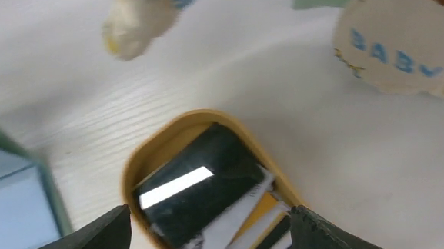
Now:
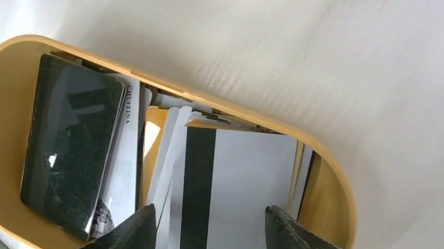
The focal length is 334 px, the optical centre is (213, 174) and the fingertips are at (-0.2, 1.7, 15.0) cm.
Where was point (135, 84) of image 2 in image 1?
[270, 178]
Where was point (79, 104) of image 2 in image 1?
[226, 168]
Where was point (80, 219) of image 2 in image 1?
[179, 234]
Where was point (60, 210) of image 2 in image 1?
[164, 219]
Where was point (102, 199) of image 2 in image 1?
[204, 230]
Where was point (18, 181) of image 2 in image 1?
[135, 182]
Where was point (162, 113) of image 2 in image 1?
[272, 201]
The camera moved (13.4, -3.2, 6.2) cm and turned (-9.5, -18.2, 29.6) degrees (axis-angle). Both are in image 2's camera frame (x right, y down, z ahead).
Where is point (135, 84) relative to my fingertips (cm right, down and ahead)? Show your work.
In image 1: (270, 178)
Lens distortion: small
Without the rotation = (270, 178) rotated by (9.5, 18.2, -29.6) degrees = (365, 59)
Disparity in x = 365 - 135 = 230 px
Pixels from centre = 365 - 213 = 152 px
Depth = (focal length × move right - pixels from centre × move ahead) / disparity = (334 × 13.4 - 152 × 6.2) / 230 = (4475.6 - 942.4) / 230 = 3533.2 / 230 = 15.4 cm
Right of the camera = (x - centre x) × depth / focal length = (135 - 213) × 15.4 / 334 = -3.6 cm
Down from the camera = (y - centre y) × depth / focal length = (84 - 174) × 15.4 / 334 = -4.1 cm
Offset = (right, down, depth) - fingertips = (-3.6, -4.1, 15.4) - (-0.2, 1.7, 15.0) = (-3.4, -5.8, 0.4) cm
Would the fingertips close on that exact spot? no
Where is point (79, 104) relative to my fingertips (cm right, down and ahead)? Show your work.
In image 1: (226, 168)
Lens distortion: small
Without the rotation = (226, 168) rotated by (9.5, 18.2, -29.6) degrees = (314, 77)
Disparity in x = 314 - 79 = 235 px
Pixels from centre = 314 - 213 = 101 px
Depth = (focal length × move right - pixels from centre × move ahead) / disparity = (334 × 13.4 - 101 × 6.2) / 235 = (4475.6 - 626.2) / 235 = 3849.4 / 235 = 16.4 cm
Right of the camera = (x - centre x) × depth / focal length = (79 - 213) × 16.4 / 334 = -6.6 cm
Down from the camera = (y - centre y) × depth / focal length = (104 - 174) × 16.4 / 334 = -3.4 cm
Offset = (right, down, depth) - fingertips = (-6.6, -3.4, 16.4) - (-0.2, 1.7, 15.0) = (-6.4, -5.1, 1.4) cm
Would the fingertips close on that exact spot? no
